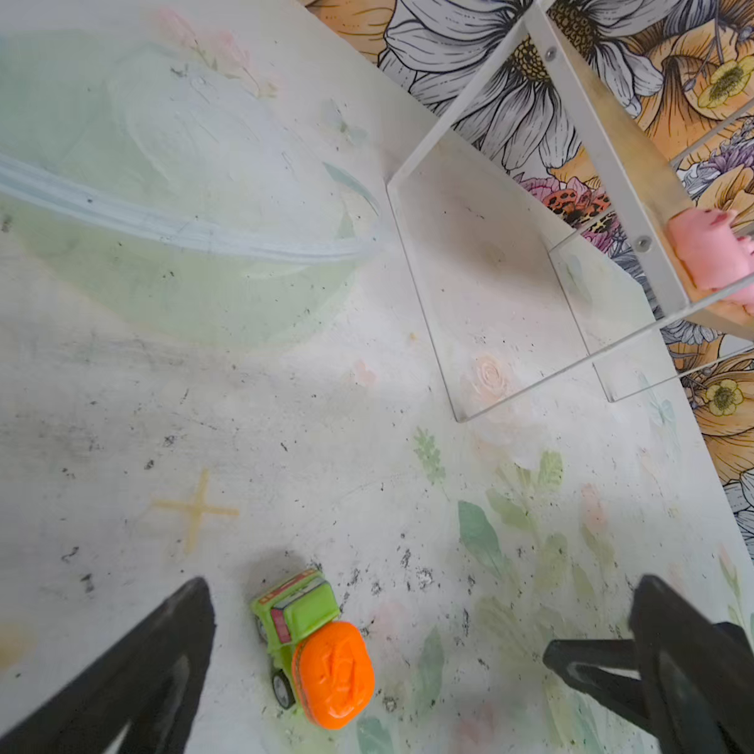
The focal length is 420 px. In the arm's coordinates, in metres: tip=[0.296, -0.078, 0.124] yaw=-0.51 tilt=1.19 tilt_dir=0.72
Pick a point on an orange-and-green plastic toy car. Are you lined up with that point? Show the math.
Orange-and-green plastic toy car: at (316, 645)
Going straight down, the gripper lands at: (233, 638)
Gap right in the picture ≈ 0.019 m
Gap up in the picture ≈ -0.003 m
Picture right, in the arm's axes = (cos(yaw), sin(yaw)) = (cos(-0.51), sin(-0.51)) = (0.873, -0.488)
Picture up, in the arm's axes = (-sin(yaw), cos(yaw)) = (0.488, 0.873)
Move = gap right × picture right + gap up × picture up = 0.019 × (0.873, -0.488) + (-0.003) × (0.488, 0.873) = (0.015, -0.012) m
New position = tip + move = (0.296, -0.078) + (0.015, -0.012) = (0.311, -0.090) m
Distance to move = √(0.015² + (-0.012)²) = 0.019 m
Lined up (within 0.02 m)? 0.019 < 0.02, so yes
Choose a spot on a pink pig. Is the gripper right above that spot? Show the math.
Pink pig: at (719, 257)
Going straight down, the gripper lands at: (233, 638)
Gap right in the picture ≈ 0.152 m
Gap up in the picture ≈ 0.155 m
Picture right, in the arm's axes = (cos(yaw), sin(yaw)) = (cos(-0.51), sin(-0.51)) = (0.873, -0.488)
Picture up, in the arm's axes = (-sin(yaw), cos(yaw)) = (0.488, 0.873)
Move = gap right × picture right + gap up × picture up = 0.152 × (0.873, -0.488) + 0.155 × (0.488, 0.873) = (0.208, 0.061) m
New position = tip + move = (0.296, -0.078) + (0.208, 0.061) = (0.504, -0.017) m
Distance to move = √(0.208² + 0.061²) = 0.217 m
Lined up (within 0.02 m)? 0.217 ≥ 0.02, so no
